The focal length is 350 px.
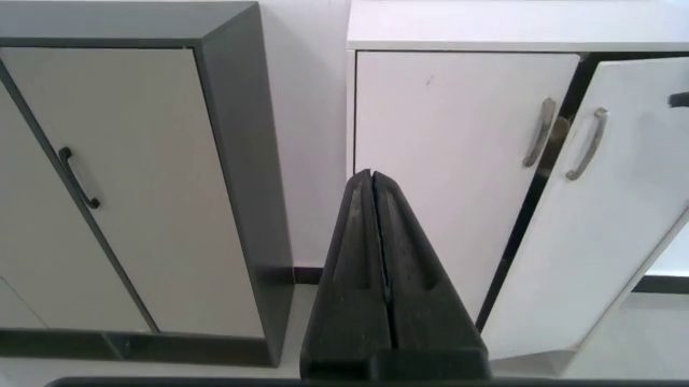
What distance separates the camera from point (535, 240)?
21.90 inches

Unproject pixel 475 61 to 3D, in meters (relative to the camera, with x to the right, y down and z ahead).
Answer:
(0.149, -0.148, 0.397)

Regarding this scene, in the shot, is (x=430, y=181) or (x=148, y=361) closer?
(x=430, y=181)

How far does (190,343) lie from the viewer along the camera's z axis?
0.885m

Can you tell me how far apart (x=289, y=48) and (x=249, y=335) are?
60.3 cm

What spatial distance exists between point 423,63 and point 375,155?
130 millimetres

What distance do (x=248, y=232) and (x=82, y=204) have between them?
261mm

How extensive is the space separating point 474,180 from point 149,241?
53.6cm

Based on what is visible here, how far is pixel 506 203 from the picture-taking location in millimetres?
517

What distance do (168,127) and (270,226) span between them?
0.332 meters

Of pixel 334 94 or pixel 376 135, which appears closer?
pixel 376 135

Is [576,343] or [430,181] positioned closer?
[430,181]

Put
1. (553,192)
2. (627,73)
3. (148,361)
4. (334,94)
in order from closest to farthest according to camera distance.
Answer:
(627,73) → (553,192) → (334,94) → (148,361)

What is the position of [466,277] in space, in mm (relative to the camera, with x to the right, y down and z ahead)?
(220, 144, 627)

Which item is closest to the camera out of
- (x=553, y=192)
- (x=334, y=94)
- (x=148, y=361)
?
(x=553, y=192)

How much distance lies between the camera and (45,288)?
0.731m

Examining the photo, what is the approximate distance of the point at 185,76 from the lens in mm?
427

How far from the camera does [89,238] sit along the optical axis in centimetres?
62.2

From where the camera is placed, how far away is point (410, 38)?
0.398m

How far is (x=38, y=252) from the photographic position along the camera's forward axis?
0.658 metres

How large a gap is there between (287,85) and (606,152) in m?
0.543

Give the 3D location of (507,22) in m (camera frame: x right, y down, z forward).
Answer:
(0.222, -0.231, 0.476)

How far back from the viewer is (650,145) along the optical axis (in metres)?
0.449
